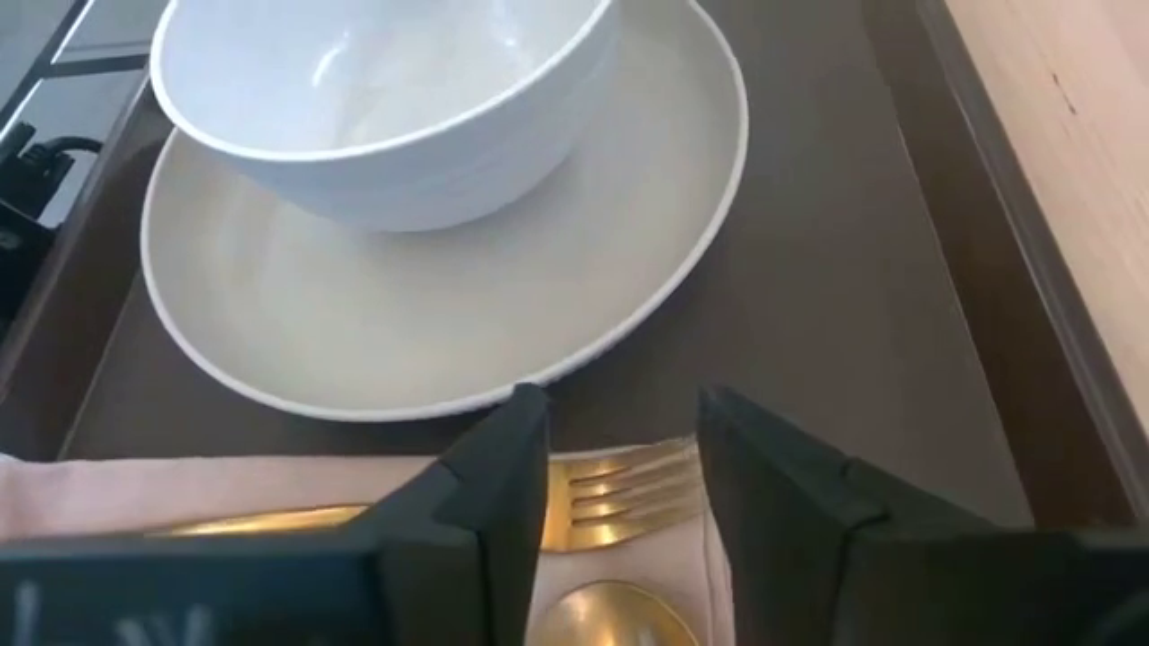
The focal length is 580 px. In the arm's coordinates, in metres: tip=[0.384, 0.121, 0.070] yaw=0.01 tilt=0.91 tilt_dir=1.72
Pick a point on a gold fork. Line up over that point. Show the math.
Gold fork: pixel (620, 494)
Where the gripper would land: (648, 501)
Gap right in the image ~ -0.008 m
Gap up in the image ~ 0.003 m
Image right, in the arm's axes = (cos(yaw), sin(yaw)) = (cos(0.01), sin(0.01)) = (1.000, 0.010)
Image up, in the arm's axes = (-sin(yaw), cos(yaw)) = (-0.010, 1.000)
Move = gap right * image right + gap up * image up = -0.008 * (1.000, 0.010) + 0.003 * (-0.010, 1.000) = (-0.008, 0.003) m
Target = tip + move = (0.384, 0.121) + (-0.008, 0.003) = (0.376, 0.124) m
Distance to move = sqrt((-0.008)**2 + 0.003**2) = 0.009 m
Lined up already (within 0.02 m)? 0.009 < 0.02, so yes
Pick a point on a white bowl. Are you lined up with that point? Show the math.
White bowl: pixel (386, 90)
Where the gripper would land: (648, 501)
Gap right in the image ~ -0.092 m
Gap up in the image ~ 0.157 m
Image right, in the arm's axes = (cos(yaw), sin(yaw)) = (cos(0.01), sin(0.01)) = (1.000, 0.010)
Image up, in the arm's axes = (-sin(yaw), cos(yaw)) = (-0.010, 1.000)
Move = gap right * image right + gap up * image up = -0.092 * (1.000, 0.010) + 0.157 * (-0.010, 1.000) = (-0.094, 0.156) m
Target = tip + move = (0.384, 0.121) + (-0.094, 0.156) = (0.290, 0.277) m
Distance to move = sqrt((-0.094)**2 + 0.156**2) = 0.182 m
Lined up (within 0.02 m)? 0.182 >= 0.02, so no
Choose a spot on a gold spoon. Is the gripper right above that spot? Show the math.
Gold spoon: pixel (602, 618)
Where the gripper would land: (648, 501)
Gap right in the image ~ -0.013 m
Gap up in the image ~ -0.028 m
Image right, in the arm's axes = (cos(yaw), sin(yaw)) = (cos(0.01), sin(0.01)) = (1.000, 0.010)
Image up, in the arm's axes = (-sin(yaw), cos(yaw)) = (-0.010, 1.000)
Move = gap right * image right + gap up * image up = -0.013 * (1.000, 0.010) + (-0.028) * (-0.010, 1.000) = (-0.013, -0.028) m
Target = tip + move = (0.384, 0.121) + (-0.013, -0.028) = (0.371, 0.093) m
Distance to move = sqrt((-0.013)**2 + (-0.028)**2) = 0.031 m
Lined up (within 0.02 m)? 0.031 >= 0.02, so no
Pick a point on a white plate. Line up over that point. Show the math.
White plate: pixel (451, 289)
Where the gripper would land: (648, 501)
Gap right in the image ~ -0.066 m
Gap up in the image ~ 0.078 m
Image right, in the arm's axes = (cos(yaw), sin(yaw)) = (cos(0.01), sin(0.01)) = (1.000, 0.010)
Image up, in the arm's axes = (-sin(yaw), cos(yaw)) = (-0.010, 1.000)
Move = gap right * image right + gap up * image up = -0.066 * (1.000, 0.010) + 0.078 * (-0.010, 1.000) = (-0.067, 0.077) m
Target = tip + move = (0.384, 0.121) + (-0.067, 0.077) = (0.317, 0.198) m
Distance to move = sqrt((-0.067)**2 + 0.077**2) = 0.102 m
Lined up already (within 0.02 m)? 0.102 >= 0.02, so no
